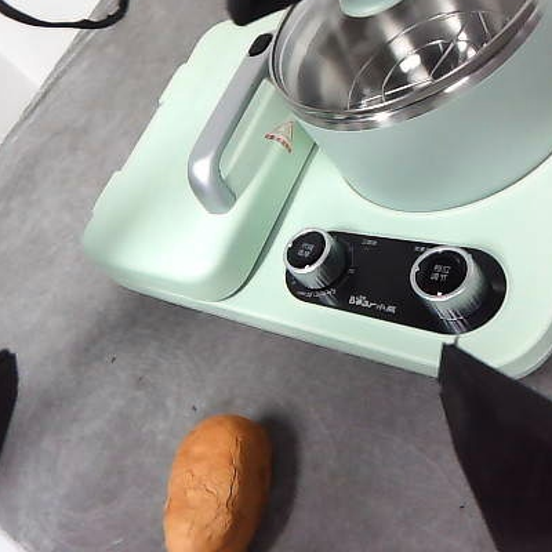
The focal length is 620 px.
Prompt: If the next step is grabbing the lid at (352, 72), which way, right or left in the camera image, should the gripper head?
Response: right

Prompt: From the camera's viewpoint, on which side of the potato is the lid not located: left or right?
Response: left

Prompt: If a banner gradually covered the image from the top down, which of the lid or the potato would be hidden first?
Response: the lid

